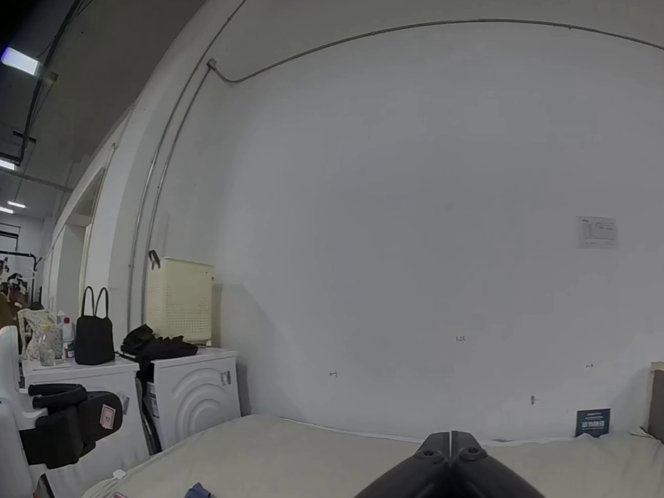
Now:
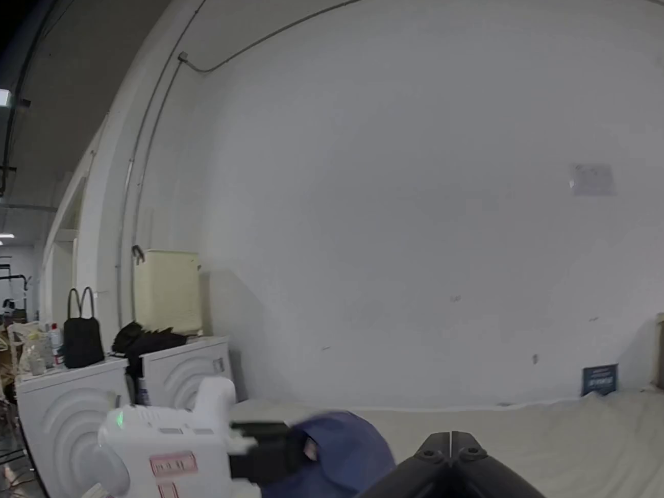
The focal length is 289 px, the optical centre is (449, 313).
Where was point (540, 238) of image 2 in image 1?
[545, 285]
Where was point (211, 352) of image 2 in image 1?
[220, 365]
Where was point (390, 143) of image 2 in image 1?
[409, 181]
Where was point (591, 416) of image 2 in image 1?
[582, 456]
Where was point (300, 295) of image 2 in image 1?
[312, 320]
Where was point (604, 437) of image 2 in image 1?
[591, 477]
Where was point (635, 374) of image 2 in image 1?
[626, 418]
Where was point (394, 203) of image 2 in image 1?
[409, 242]
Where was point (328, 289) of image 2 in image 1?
[339, 317]
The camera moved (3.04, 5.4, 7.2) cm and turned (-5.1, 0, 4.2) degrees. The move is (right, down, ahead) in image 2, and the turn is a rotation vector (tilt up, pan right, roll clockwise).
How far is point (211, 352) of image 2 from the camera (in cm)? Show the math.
In image 1: (220, 365)
Lens distortion: too large to triangulate
Estimated depth ≈ 116.1 cm
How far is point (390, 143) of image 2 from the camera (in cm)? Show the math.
In image 1: (409, 181)
Lens distortion: too large to triangulate
Estimated depth ≈ 125.0 cm
